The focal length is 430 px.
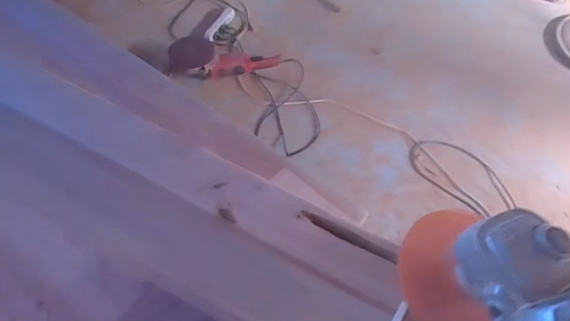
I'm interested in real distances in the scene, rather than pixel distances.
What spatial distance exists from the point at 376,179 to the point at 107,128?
2.974ft

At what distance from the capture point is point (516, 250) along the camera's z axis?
0.728ft

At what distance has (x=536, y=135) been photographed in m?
1.64

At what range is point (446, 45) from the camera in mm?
1893

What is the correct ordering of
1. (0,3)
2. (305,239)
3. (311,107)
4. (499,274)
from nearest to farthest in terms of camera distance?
(499,274), (305,239), (0,3), (311,107)

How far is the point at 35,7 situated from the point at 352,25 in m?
1.28

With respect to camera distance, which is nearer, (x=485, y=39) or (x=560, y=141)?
(x=560, y=141)

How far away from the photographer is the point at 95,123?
111.7cm

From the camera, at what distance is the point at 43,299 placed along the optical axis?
782 mm

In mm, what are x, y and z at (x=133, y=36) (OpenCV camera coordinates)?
(-640, -526, 1815)

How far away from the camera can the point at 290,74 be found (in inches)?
68.26

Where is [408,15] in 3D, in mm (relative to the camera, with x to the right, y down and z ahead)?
(557, -658, 1940)

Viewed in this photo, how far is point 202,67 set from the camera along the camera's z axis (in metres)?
1.68

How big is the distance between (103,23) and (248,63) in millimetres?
614

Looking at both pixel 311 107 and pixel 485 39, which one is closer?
pixel 311 107

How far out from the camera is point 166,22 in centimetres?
188.7

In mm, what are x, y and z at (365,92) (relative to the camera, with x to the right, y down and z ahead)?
(331, -279, 1757)

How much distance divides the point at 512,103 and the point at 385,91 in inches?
20.27

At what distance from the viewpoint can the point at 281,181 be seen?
2.647 ft

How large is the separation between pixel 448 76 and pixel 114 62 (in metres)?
1.35

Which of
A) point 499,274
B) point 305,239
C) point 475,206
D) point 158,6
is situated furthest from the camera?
point 158,6

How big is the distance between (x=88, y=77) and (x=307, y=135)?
2.610ft
